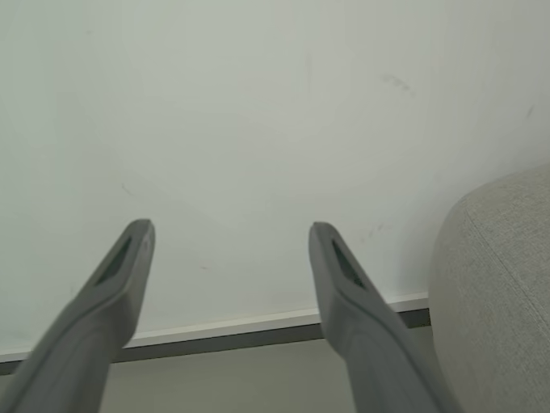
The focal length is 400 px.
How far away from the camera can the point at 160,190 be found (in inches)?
24.14

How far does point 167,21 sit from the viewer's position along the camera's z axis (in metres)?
0.496

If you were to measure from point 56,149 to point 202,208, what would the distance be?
0.808 feet

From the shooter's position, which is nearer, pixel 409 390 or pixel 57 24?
pixel 409 390

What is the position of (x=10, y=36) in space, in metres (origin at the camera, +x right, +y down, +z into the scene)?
(-0.369, -0.238, 0.507)

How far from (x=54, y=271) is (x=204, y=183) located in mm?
359

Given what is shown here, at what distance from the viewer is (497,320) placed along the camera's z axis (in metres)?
0.328

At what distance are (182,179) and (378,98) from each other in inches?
12.00

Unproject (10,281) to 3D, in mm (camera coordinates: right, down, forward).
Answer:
(-521, 148, 721)

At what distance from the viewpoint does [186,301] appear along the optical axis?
28.48 inches

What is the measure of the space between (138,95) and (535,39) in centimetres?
51.2

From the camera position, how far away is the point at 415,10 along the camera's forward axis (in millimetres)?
484

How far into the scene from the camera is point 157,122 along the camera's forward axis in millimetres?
560

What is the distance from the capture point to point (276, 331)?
741 mm

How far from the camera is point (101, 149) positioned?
0.583 metres

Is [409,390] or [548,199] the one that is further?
[548,199]

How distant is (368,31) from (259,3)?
0.139m

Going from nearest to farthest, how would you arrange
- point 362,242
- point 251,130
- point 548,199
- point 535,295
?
1. point 535,295
2. point 548,199
3. point 251,130
4. point 362,242

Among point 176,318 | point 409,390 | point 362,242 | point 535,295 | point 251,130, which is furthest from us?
point 176,318

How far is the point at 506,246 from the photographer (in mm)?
358

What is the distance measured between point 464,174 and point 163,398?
2.073 feet

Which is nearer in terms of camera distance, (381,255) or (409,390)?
(409,390)

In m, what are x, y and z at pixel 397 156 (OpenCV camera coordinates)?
(0.170, -0.071, 0.574)
